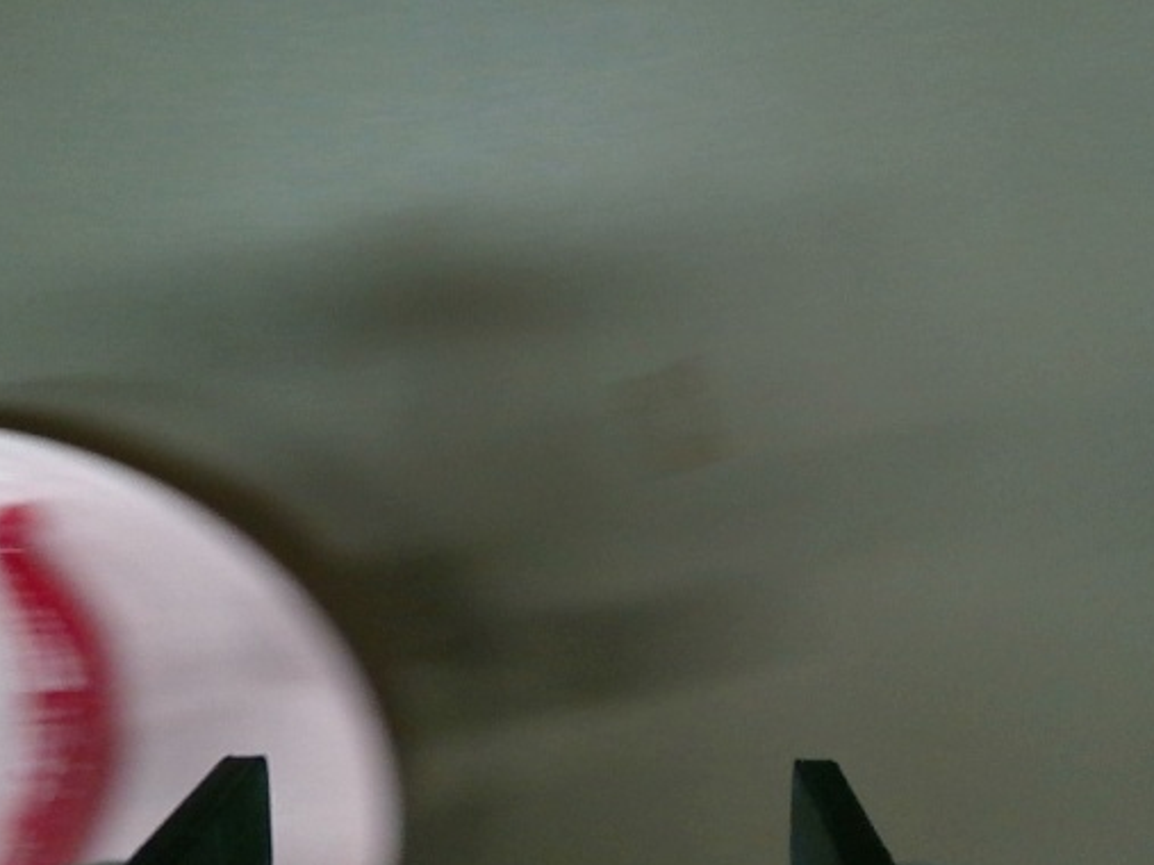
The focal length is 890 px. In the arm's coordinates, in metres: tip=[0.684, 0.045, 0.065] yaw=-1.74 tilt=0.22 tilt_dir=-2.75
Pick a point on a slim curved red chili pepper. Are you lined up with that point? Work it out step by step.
Slim curved red chili pepper: at (48, 686)
Where the gripper would land: (517, 603)
Error right in the image ≈ -0.118 m
Error up in the image ≈ -0.010 m
Image right, in the arm's axes = (cos(yaw), sin(yaw)) = (cos(-1.74), sin(-1.74)) = (-0.168, -0.986)
Image up, in the arm's axes = (-sin(yaw), cos(yaw)) = (0.986, -0.168)
Move = error right × image right + error up × image up = -0.118 × (-0.168, -0.986) + (-0.010) × (0.986, -0.168) = (0.010, 0.118) m
Target = tip + move = (0.684, 0.045) + (0.010, 0.118) = (0.694, 0.163) m
Distance to move = √(0.010² + 0.118²) = 0.118 m
Lined up (within 0.02 m)? 0.118 ≥ 0.02, so no
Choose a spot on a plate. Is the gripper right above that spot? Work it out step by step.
Plate: at (196, 640)
Where the gripper would land: (517, 603)
Error right in the image ≈ -0.081 m
Error up in the image ≈ -0.001 m
Image right, in the arm's axes = (cos(yaw), sin(yaw)) = (cos(-1.74), sin(-1.74)) = (-0.168, -0.986)
Image up, in the arm's axes = (-sin(yaw), cos(yaw)) = (0.986, -0.168)
Move = error right × image right + error up × image up = -0.081 × (-0.168, -0.986) + (-0.001) × (0.986, -0.168) = (0.013, 0.080) m
Target = tip + move = (0.684, 0.045) + (0.013, 0.080) = (0.697, 0.125) m
Distance to move = √(0.013² + 0.080²) = 0.081 m
Lined up (within 0.02 m)? 0.081 ≥ 0.02, so no
